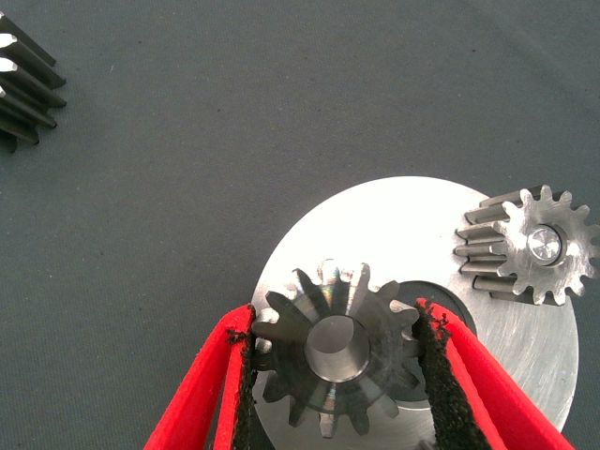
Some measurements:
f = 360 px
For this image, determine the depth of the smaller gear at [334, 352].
The smaller gear at [334, 352] is at a depth of 83 mm.
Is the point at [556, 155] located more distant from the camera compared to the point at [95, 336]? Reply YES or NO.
YES.
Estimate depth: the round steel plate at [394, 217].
The depth of the round steel plate at [394, 217] is 155 mm.
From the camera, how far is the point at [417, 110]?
The point at [417, 110] sits 170 mm from the camera.
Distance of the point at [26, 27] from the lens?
The range from the camera to the point at [26, 27] is 160 mm.
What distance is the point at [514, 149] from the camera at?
The point at [514, 149] sits 172 mm from the camera.
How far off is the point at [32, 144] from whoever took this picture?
The depth at the point at [32, 144] is 155 mm.
